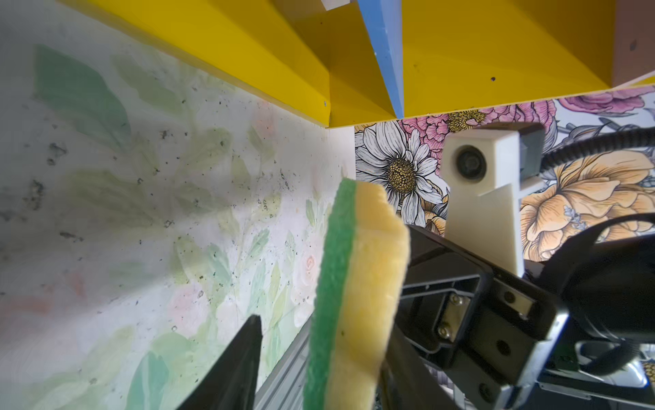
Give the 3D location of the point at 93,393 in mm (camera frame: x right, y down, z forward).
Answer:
(-121, 98, 123)

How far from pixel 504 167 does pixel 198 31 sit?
0.219 metres

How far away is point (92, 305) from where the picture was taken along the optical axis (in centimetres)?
12.3

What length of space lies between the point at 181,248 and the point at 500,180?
20.9 centimetres

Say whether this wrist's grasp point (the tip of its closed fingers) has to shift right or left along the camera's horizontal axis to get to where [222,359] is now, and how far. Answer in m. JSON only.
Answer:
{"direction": "left", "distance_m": 0.028}

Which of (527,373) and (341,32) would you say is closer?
(527,373)

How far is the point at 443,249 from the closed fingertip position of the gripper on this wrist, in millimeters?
103

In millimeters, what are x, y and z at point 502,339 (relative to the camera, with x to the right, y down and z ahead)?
(102, 74, 127)

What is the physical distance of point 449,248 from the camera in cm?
15.0

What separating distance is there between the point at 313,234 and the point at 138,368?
272 mm

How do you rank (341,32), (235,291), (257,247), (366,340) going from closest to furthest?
(366,340), (235,291), (257,247), (341,32)

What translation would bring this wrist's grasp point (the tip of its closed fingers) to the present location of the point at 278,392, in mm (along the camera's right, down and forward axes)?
(-51, 178, 195)

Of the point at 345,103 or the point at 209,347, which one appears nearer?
the point at 209,347

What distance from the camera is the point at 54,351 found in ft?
0.362

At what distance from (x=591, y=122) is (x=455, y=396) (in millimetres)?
719

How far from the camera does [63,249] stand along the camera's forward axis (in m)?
0.113

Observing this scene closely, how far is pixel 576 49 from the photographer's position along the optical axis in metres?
0.306

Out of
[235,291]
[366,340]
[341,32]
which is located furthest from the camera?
[341,32]

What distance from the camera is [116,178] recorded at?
13.3 cm

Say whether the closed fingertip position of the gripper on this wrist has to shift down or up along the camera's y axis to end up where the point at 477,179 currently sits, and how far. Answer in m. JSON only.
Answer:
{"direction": "up", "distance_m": 0.060}

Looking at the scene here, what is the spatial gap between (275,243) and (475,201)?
21.4 cm

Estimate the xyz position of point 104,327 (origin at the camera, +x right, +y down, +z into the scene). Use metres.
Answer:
(-0.119, 0.068, 0.128)

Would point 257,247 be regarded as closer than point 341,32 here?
Yes

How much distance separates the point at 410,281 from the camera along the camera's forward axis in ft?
0.413

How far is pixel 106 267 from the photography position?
0.129 meters

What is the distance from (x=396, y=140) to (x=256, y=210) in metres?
0.585

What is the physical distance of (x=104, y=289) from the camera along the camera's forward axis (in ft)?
0.421
